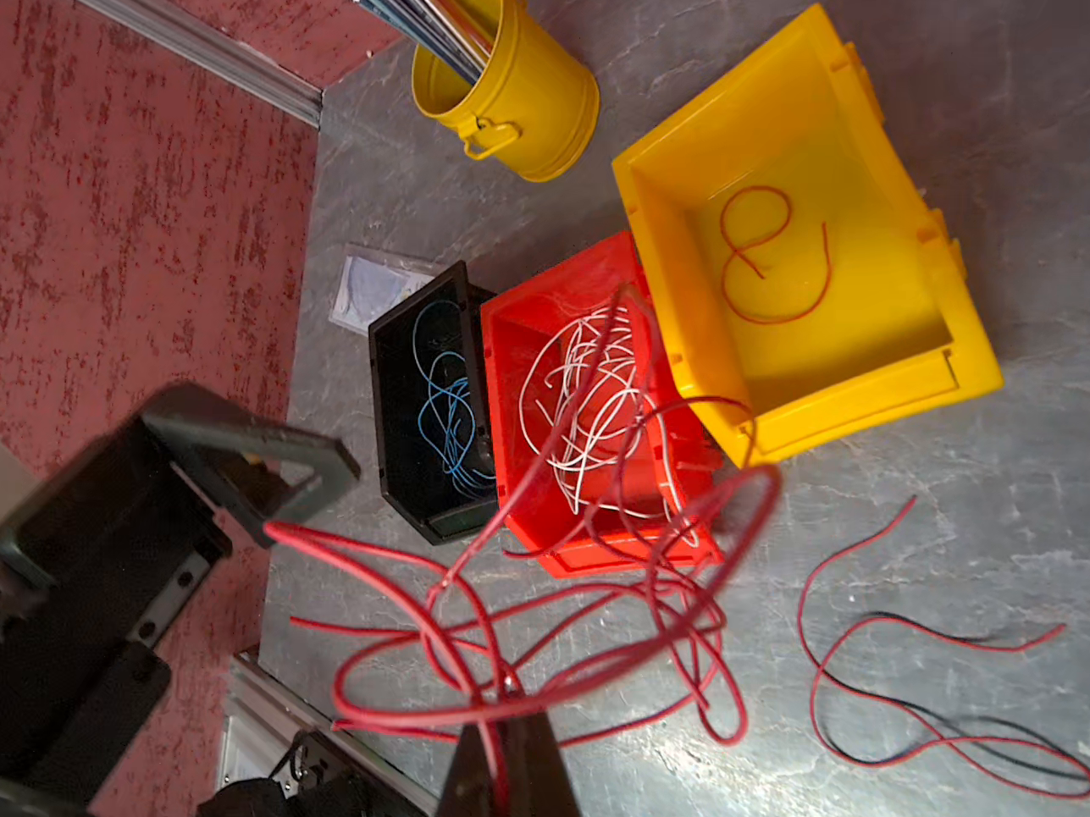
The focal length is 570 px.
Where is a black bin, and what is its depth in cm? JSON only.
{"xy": [393, 352], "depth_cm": 49.6}
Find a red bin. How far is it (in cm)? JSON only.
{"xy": [508, 335], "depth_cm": 40.3}
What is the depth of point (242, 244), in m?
0.769
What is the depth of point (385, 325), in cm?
48.2
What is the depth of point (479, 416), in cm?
39.2
